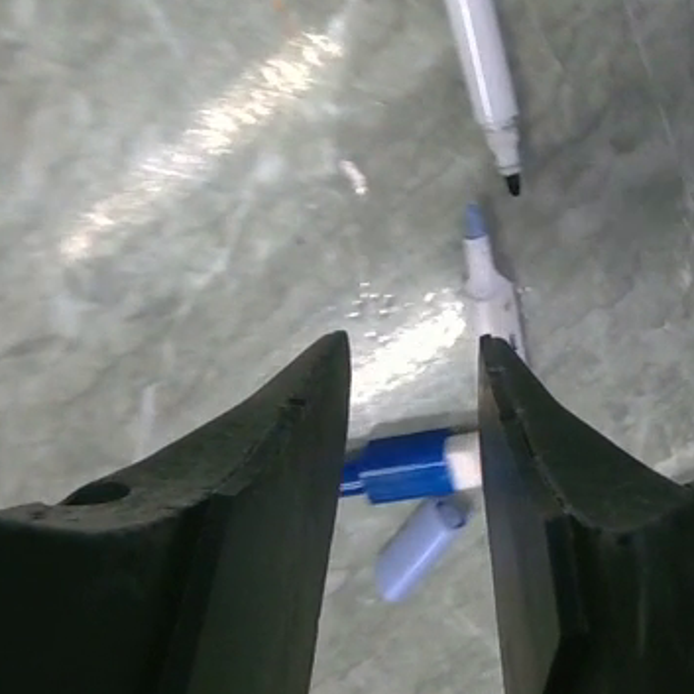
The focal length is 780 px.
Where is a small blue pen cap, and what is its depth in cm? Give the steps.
Location: (419, 543)
Endpoints: (399, 531), (437, 562)
Apparent size = √((437 − 399)² + (562 − 531)²) = 49 px
Real size ≈ 1.3 cm
Depth = focal length × real size ÷ apparent size = 780 × 1.3 ÷ 49 = 20.7 cm
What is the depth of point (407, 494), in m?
0.196
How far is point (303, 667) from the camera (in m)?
0.108
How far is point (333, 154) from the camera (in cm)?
17.8
